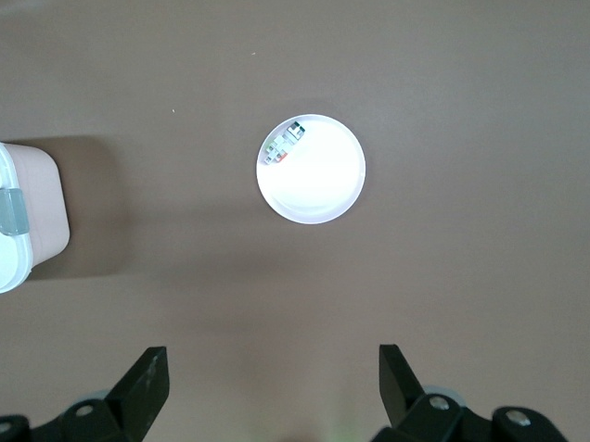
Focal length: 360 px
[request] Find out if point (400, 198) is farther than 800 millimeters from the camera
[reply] no
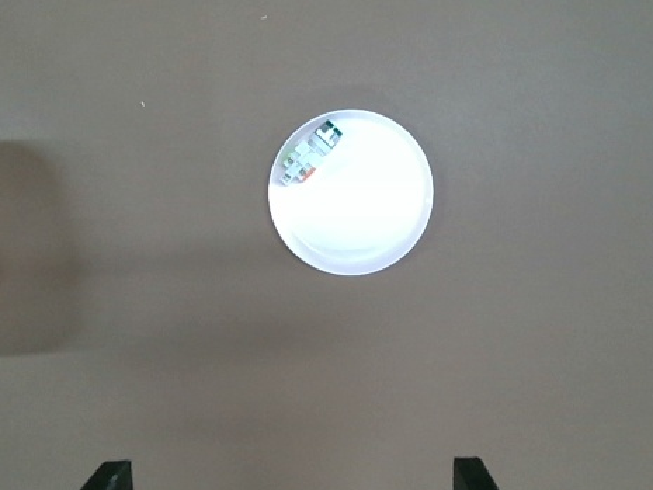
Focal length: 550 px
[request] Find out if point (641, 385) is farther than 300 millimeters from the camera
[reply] yes
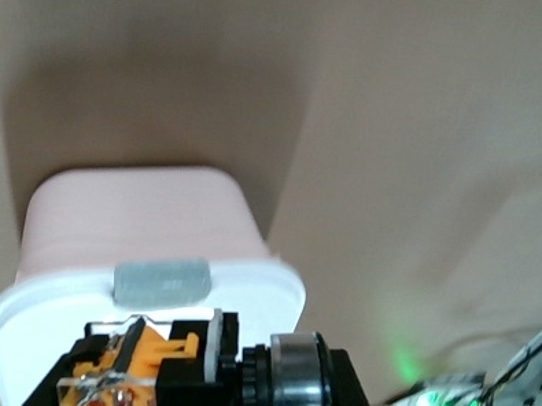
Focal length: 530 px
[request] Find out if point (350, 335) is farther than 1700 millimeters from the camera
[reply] no
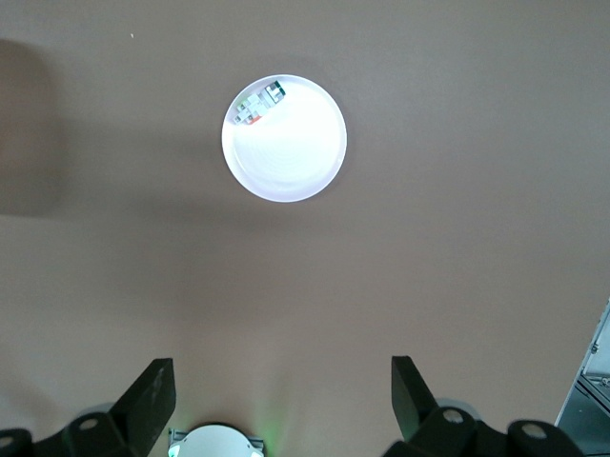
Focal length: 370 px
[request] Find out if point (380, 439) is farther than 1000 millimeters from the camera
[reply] no
